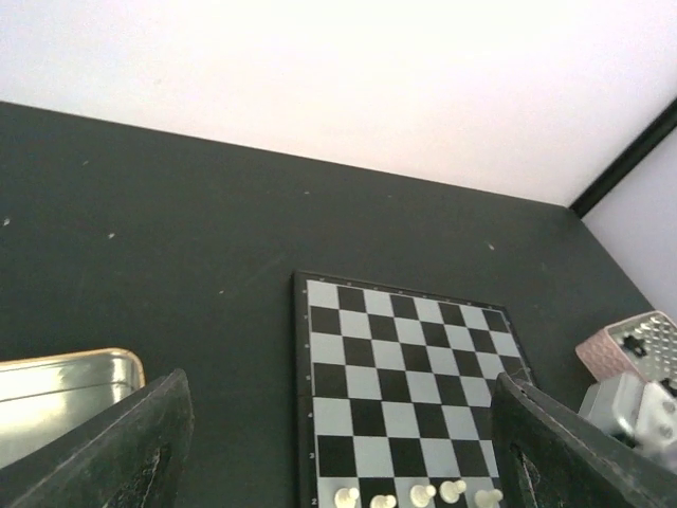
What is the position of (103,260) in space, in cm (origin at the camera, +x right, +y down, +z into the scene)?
(-22.0, 0.4, 38.1)

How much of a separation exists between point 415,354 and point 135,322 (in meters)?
0.263

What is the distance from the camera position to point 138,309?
362 mm

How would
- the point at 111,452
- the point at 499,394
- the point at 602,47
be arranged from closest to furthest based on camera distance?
the point at 111,452 → the point at 499,394 → the point at 602,47

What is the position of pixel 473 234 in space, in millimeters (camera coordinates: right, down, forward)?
(207, -35, 646)

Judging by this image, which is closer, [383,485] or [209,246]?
[383,485]

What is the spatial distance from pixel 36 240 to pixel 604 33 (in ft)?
2.538

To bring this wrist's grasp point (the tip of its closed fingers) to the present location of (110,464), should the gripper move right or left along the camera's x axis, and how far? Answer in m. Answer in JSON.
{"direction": "left", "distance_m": 0.037}

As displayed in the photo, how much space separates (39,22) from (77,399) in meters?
0.421

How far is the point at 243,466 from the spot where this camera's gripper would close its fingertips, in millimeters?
257

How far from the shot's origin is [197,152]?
21.22 inches

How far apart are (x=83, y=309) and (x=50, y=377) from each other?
0.081m

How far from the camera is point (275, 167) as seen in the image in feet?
1.895

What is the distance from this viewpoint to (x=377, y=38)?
1.790 ft

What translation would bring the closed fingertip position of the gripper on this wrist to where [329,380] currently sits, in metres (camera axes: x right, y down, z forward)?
(-0.010, 0.076, 0.270)

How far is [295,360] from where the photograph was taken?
0.371 m

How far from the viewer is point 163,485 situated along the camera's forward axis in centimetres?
8.2

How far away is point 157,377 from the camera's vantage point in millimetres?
330

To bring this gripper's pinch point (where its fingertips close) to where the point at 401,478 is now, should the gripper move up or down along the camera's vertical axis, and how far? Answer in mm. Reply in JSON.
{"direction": "down", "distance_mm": 144}

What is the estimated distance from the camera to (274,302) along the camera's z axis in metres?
0.421

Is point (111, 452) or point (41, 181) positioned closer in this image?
point (111, 452)

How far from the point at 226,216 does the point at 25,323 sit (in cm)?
21.9

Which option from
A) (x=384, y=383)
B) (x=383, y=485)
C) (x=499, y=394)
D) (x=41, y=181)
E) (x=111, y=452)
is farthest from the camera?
(x=41, y=181)

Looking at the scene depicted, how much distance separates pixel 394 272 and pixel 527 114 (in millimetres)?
402

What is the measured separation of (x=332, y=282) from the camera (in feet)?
1.466

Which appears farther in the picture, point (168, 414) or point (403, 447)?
point (403, 447)

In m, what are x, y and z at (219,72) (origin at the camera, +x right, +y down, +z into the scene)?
(-0.158, -0.240, 0.538)
